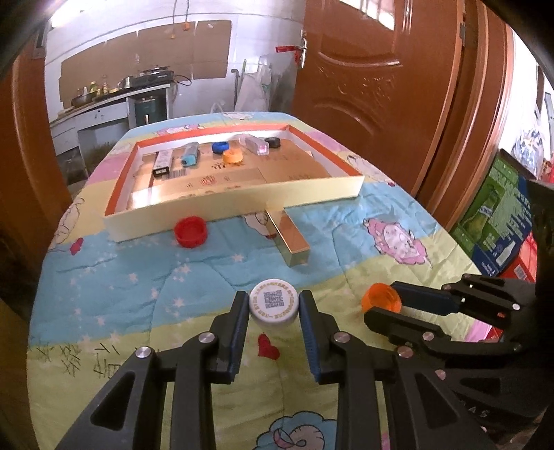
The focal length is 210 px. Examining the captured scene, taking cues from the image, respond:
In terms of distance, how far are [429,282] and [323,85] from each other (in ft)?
3.066

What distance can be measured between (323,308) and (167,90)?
1.703m

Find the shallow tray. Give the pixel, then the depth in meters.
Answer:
(239, 204), 0.204 meters

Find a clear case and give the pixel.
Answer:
(257, 145)

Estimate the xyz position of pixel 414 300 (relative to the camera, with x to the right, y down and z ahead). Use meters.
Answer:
(0.105, 0.044, 0.131)

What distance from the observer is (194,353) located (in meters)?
0.068

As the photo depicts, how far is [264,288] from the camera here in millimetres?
124

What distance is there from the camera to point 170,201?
0.169 m

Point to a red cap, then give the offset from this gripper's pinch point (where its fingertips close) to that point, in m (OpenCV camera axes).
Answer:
(190, 231), offset (-0.077, -0.044, 0.053)

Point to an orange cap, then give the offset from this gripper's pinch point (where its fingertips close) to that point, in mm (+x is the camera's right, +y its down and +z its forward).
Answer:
[232, 156], offset (-60, -157, 153)

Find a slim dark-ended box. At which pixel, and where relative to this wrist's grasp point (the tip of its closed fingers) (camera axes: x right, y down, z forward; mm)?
(162, 162), offset (-163, -150, 133)

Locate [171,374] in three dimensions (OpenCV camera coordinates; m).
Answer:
(-0.040, 0.052, 0.064)

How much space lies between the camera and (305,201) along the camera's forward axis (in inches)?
9.32

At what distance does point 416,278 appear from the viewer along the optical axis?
179mm

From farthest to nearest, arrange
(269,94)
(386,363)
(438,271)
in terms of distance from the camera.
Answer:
(269,94), (438,271), (386,363)

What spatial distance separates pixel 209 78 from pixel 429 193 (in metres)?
2.043

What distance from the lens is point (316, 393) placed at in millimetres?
106

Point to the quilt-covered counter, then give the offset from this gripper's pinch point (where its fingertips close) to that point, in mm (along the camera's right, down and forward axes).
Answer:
[114,287], offset (-133, 3, 6)

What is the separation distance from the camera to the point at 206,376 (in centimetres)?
6.3

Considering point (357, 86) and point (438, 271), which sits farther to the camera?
point (357, 86)

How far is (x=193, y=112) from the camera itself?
64.57 inches

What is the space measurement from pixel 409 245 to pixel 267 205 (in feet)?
0.556

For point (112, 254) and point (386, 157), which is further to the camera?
point (386, 157)
